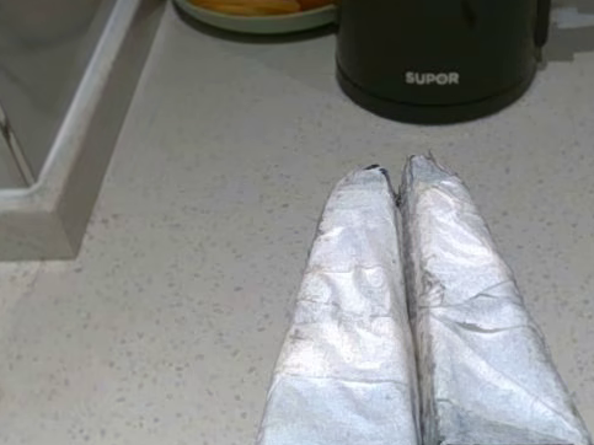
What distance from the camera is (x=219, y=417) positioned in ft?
1.30

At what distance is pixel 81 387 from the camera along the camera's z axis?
41.8cm

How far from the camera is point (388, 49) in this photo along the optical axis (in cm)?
50.0

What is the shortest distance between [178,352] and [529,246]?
20.5 cm

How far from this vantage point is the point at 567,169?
0.49m

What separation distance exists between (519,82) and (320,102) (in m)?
0.14

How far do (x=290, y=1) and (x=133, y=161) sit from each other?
0.18 m

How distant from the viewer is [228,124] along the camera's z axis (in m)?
0.57

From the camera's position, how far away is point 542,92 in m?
0.55

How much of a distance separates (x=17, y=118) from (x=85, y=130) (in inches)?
2.72

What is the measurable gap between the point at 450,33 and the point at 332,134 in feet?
0.36

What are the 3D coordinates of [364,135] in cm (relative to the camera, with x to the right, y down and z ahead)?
(4.8, -5.8, 53.8)

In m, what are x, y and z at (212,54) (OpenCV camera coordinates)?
(-0.064, -0.131, 0.629)

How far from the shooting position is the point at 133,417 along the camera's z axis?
1.316 ft

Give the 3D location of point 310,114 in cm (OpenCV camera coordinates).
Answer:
(1.2, -7.5, 56.2)

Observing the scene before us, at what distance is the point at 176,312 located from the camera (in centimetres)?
44.7

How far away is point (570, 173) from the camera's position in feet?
1.60

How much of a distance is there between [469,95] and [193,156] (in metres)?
0.19
